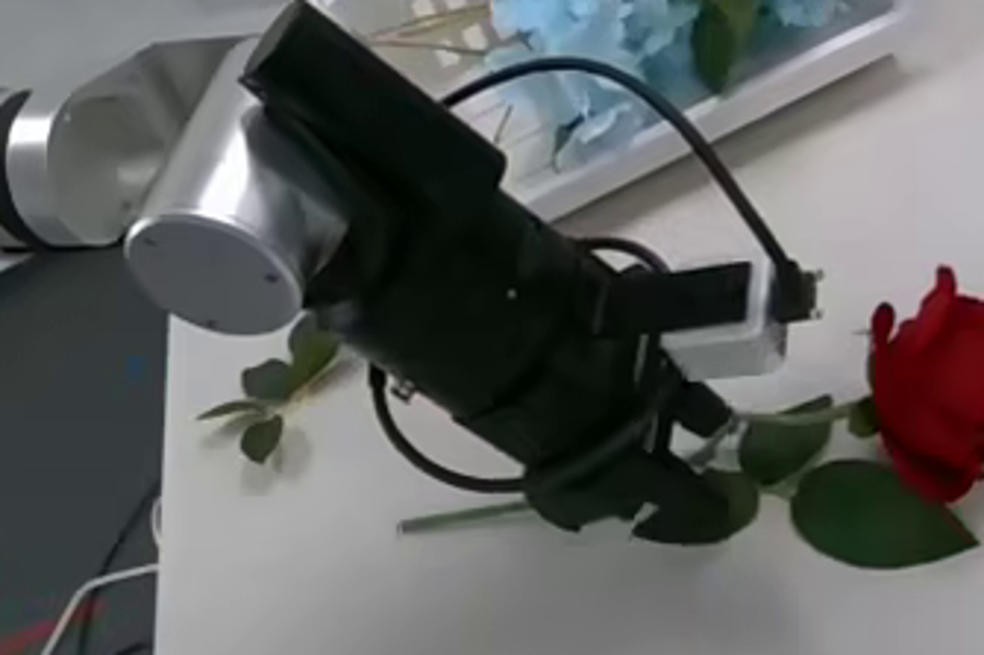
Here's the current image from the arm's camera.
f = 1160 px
the dark leaf at pixel column 841, row 512 length estimate	6.4 cm
the white tray at pixel column 879, row 16 distance from the dark leaf at pixel column 841, row 512	34.7 cm
distance camera to the dark leaf at pixel column 841, row 512	49.3 cm
